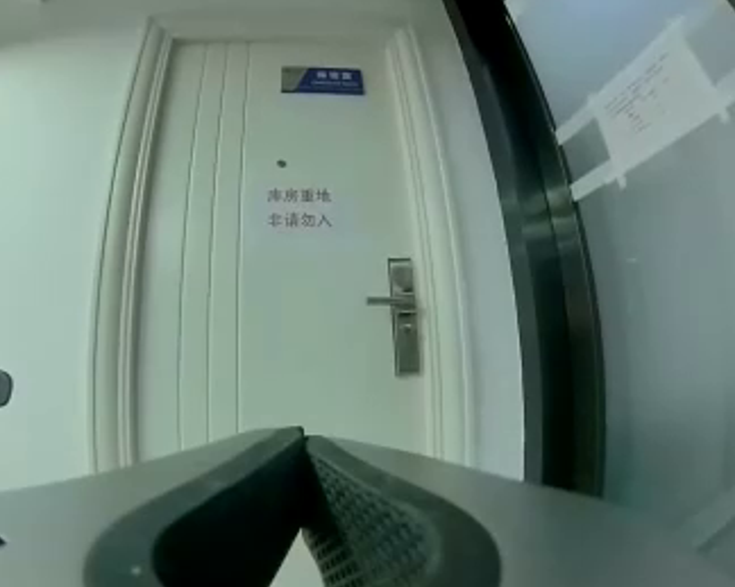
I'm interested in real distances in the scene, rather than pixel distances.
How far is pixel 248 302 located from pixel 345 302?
27.0 centimetres

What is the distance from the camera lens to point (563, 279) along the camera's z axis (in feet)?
3.286

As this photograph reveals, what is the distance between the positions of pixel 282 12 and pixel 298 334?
47.12 inches

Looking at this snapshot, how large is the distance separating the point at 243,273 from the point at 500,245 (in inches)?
30.93

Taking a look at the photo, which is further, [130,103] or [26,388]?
[130,103]

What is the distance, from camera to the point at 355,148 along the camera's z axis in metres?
1.041

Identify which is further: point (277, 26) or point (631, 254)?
point (277, 26)

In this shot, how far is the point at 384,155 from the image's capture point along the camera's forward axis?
106.1 centimetres

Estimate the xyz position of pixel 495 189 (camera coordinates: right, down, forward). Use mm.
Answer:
(435, -342, 1102)

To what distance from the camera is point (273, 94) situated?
1.003 m

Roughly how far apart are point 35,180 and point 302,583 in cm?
139.4

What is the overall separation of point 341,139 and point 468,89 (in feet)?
1.829

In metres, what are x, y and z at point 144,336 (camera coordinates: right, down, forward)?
(-0.595, 0.126, 0.802)

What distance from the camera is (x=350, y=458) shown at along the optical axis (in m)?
0.095

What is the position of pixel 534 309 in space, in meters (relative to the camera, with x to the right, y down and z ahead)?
(0.490, 0.050, 0.980)

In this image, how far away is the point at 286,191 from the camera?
0.964 meters

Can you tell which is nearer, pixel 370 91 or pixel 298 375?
pixel 298 375

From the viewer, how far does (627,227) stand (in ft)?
2.584

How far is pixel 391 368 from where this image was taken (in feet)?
3.131

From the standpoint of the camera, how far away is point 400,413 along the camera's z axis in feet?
3.079

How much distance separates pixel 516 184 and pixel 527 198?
56 millimetres
